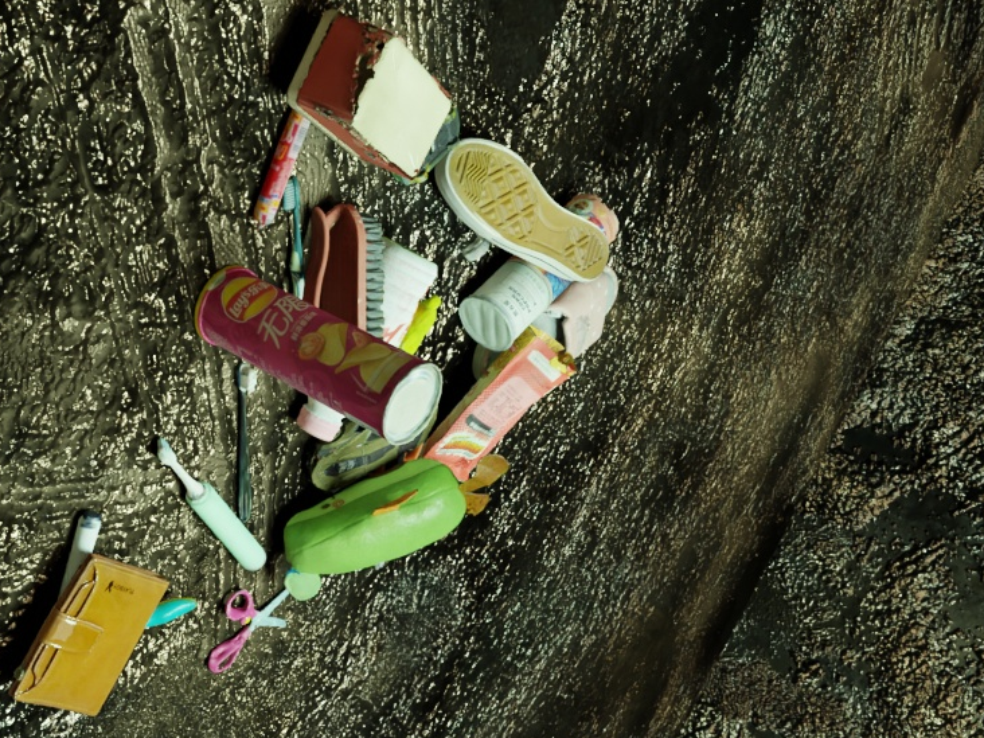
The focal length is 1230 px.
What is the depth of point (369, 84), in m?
0.98
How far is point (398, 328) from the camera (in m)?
1.14
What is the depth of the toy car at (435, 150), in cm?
114.3
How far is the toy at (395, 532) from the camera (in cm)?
125.9
